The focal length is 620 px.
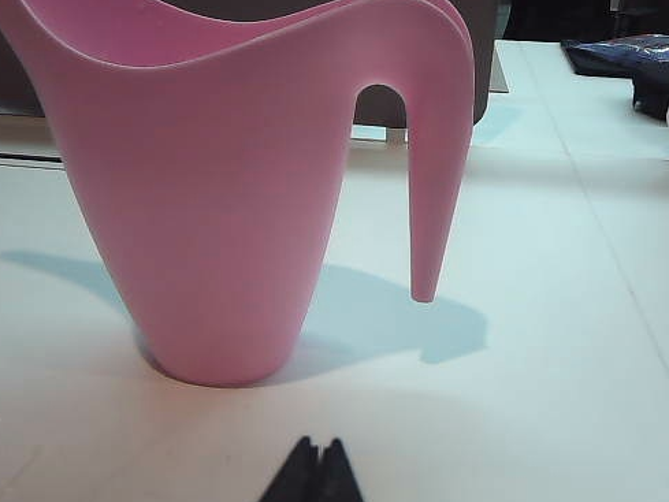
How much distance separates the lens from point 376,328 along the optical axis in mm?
407

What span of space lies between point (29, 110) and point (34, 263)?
38.6 cm

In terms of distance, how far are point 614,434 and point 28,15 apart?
0.334 meters

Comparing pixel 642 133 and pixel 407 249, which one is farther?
pixel 642 133

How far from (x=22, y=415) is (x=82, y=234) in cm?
20.9

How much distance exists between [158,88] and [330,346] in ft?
0.651

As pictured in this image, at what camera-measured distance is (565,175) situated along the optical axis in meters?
0.643

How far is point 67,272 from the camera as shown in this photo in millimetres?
470

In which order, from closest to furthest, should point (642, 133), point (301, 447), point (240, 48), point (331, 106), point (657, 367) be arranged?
point (240, 48) < point (331, 106) < point (301, 447) < point (657, 367) < point (642, 133)

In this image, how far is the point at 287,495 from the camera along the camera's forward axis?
0.281 feet

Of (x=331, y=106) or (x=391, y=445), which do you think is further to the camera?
(x=391, y=445)

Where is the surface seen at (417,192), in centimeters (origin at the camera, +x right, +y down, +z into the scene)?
(4.2, -2.9, 30.8)

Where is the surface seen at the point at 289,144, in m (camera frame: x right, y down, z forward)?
(-0.020, -0.047, 0.274)

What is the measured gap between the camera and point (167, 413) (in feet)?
1.124

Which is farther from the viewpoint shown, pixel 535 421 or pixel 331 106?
pixel 535 421

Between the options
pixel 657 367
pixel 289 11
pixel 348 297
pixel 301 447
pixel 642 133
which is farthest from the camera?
pixel 642 133

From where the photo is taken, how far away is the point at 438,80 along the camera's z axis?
273 millimetres

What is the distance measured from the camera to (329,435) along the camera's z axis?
327mm

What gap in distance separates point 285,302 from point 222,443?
0.250 ft

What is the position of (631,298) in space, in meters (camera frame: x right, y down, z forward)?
(0.213, 0.035, 0.437)

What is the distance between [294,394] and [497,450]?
113 mm

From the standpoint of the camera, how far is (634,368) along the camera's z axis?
0.370 meters

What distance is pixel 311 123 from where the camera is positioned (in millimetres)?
272
